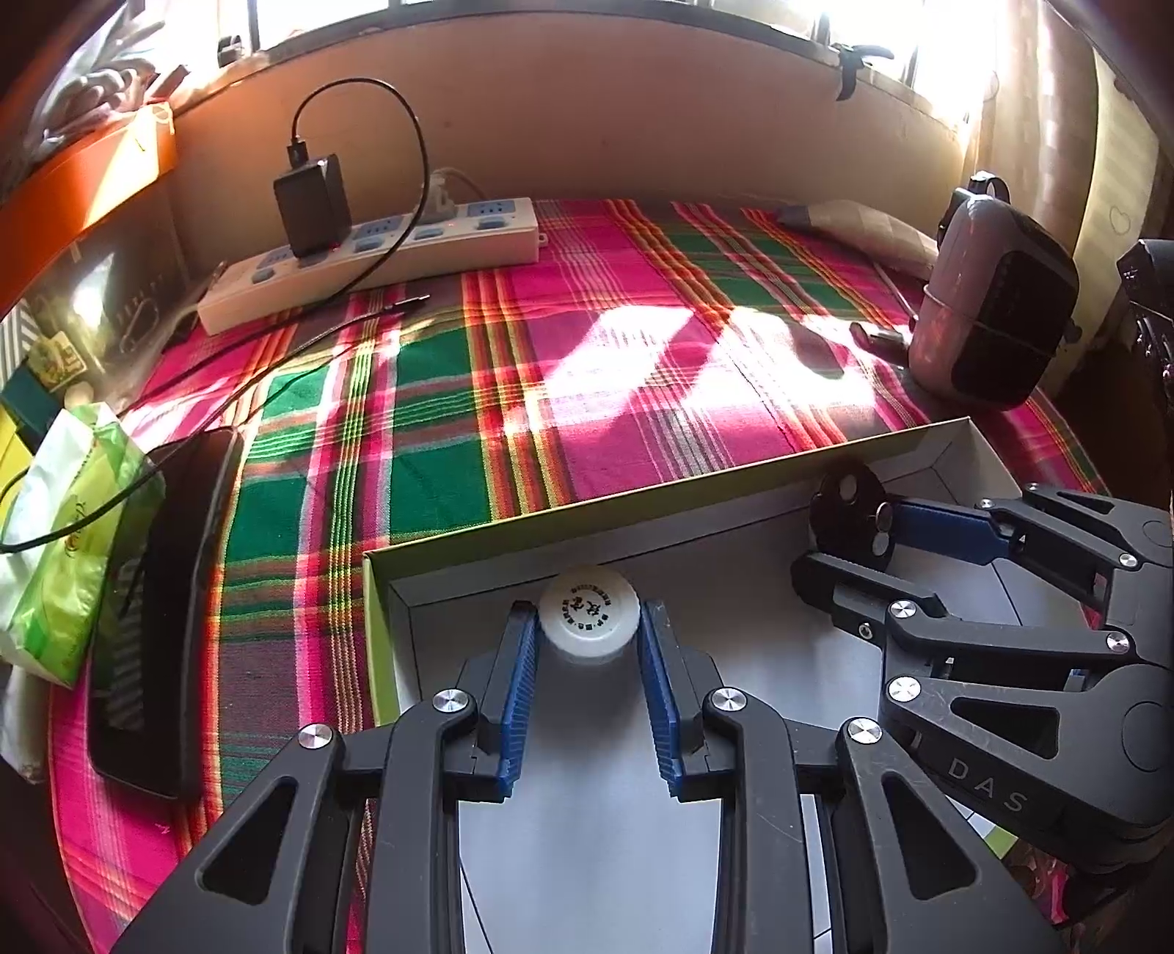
Does the white bottle cap located at (x=588, y=610) exceed the width that fits between gripper fingers opened to 4.9 cm? (yes/no)

no

with the white bottle cap located at (x=588, y=610) as reference, is the white power strip up or down in the image

up

vertically in the picture, does the white bottle cap located at (x=588, y=610) go down or up to reach the plaid cloth located at (x=666, y=343)?

up

